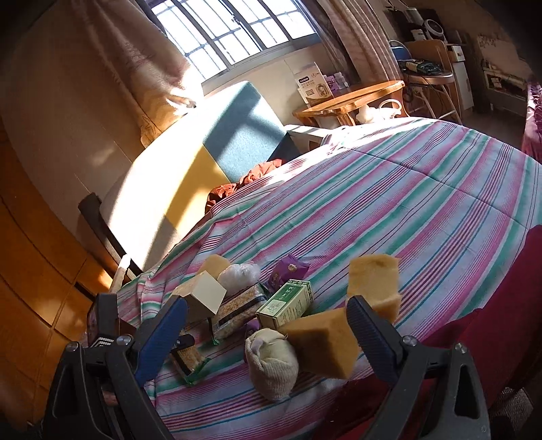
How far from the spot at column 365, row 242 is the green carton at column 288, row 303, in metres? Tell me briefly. About 0.143 m apart.
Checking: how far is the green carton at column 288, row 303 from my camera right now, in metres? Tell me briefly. Maybe 0.216 m.
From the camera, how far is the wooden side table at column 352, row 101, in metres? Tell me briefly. About 0.727 m.
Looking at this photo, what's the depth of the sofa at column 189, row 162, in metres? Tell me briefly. That's 0.922 m.
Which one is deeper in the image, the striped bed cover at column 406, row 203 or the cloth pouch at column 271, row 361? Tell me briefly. The striped bed cover is the farther one.
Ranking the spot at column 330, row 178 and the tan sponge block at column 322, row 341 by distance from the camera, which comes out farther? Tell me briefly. Probably the spot at column 330, row 178.
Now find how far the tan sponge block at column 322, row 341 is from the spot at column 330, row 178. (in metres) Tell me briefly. Around 0.365 m, point to point.
